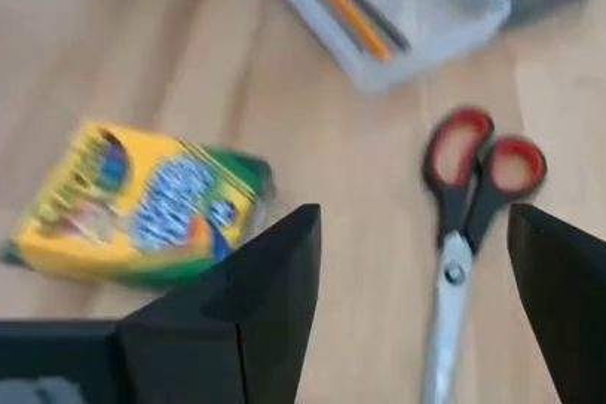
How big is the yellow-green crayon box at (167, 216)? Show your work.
Actual size ≈ 9.9 cm
Edges: (40, 190), (248, 234)
Size in pixels = √((248 − 40)² + (234 − 190)²) = 213 px
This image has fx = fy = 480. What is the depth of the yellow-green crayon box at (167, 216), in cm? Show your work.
Distance = focal length × actual size / size in pixels = 480 × 9.9 / 213 = 22.3 cm
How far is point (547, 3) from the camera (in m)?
0.39
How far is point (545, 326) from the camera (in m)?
0.09
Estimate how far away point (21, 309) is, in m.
0.22
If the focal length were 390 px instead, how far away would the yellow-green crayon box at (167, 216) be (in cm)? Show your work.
Distance = focal length × actual size / size in pixels = 390 × 9.9 / 213 = 18.1 cm
